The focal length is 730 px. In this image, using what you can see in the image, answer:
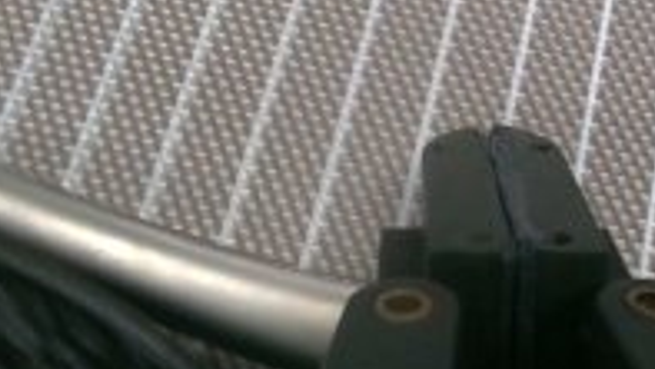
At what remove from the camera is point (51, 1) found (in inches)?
4.84

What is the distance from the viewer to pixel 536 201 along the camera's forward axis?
8.1cm

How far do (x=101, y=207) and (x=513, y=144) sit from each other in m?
0.062

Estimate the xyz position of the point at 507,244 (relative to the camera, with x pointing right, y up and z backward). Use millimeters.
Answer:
(19, -6, -75)

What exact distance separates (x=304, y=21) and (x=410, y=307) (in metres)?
0.063

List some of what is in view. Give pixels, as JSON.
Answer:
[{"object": "silver metal handle", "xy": [48, 231]}]

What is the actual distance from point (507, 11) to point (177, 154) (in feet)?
0.192

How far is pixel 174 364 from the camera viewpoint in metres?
0.078

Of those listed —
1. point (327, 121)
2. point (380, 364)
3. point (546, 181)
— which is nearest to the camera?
point (380, 364)

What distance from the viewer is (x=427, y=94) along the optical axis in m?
0.116

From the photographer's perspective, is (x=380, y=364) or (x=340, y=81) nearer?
(x=380, y=364)

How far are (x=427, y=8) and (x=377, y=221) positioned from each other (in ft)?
0.121

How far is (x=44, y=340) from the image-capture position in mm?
89

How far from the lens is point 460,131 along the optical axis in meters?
0.115

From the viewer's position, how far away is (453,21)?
118 mm

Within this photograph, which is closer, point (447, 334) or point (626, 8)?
point (447, 334)

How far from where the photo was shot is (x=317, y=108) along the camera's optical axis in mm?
116

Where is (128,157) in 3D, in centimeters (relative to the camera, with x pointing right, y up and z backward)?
(-3.0, 0.4, -11.6)
